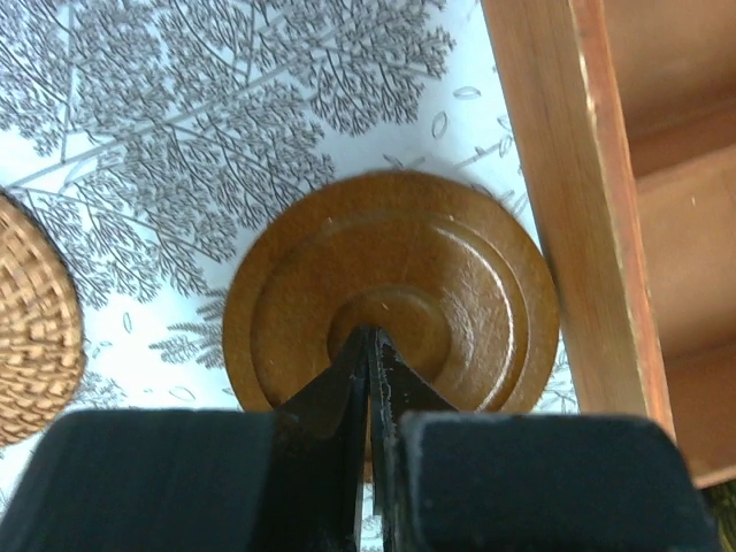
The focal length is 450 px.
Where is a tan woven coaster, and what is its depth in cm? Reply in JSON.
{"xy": [41, 357], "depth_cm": 14.8}
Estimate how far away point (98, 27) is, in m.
0.126
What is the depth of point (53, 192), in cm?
13.9
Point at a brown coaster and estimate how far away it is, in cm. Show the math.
Location: (412, 253)
Edges: (230, 290), (553, 291)
Size in pixels = sqrt((553 - 230)**2 + (291 - 290)**2) = 323 px
Real size ~ 10.4 cm
Depth = focal length * real size / size in pixels = 450 * 10.4 / 323 = 14.5 cm
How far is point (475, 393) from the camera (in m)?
0.151
